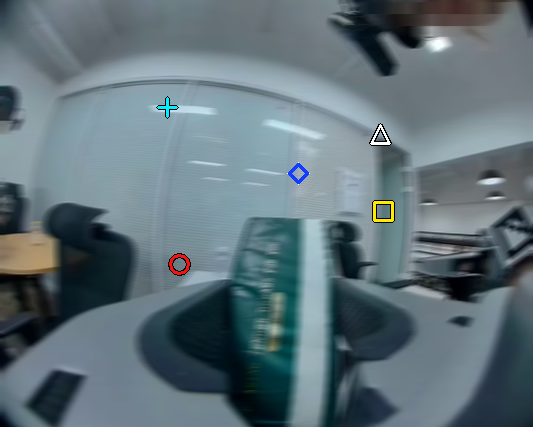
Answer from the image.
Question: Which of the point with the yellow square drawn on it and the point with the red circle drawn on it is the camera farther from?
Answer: point with the yellow square drawn on it

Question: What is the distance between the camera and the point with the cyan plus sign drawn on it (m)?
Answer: 1.09

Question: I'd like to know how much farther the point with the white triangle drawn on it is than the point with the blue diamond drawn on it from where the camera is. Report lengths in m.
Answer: 0.25

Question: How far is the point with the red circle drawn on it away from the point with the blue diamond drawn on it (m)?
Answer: 1.29

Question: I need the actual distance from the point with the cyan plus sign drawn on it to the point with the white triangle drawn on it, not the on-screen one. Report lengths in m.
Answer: 2.53

